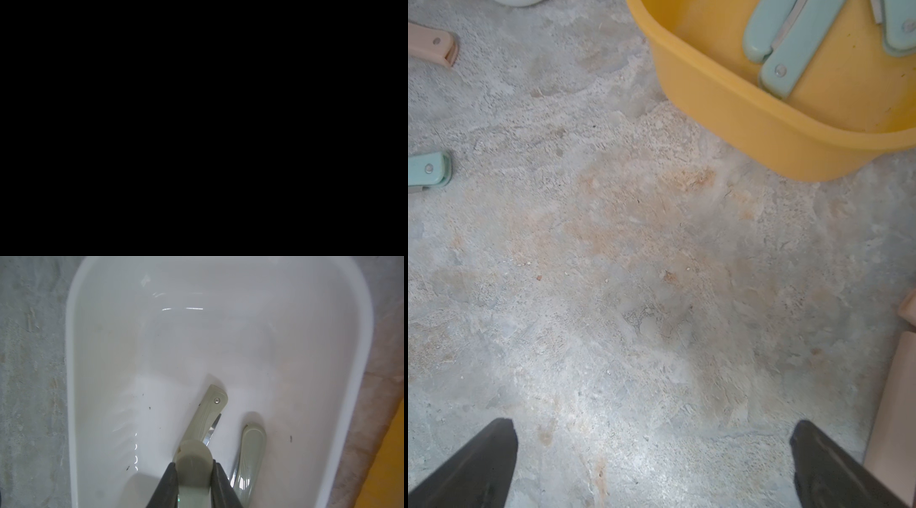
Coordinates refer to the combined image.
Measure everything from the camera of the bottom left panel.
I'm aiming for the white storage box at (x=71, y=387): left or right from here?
Going by the photo, left.
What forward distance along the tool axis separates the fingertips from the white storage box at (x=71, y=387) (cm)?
That'd be 1.9 cm.
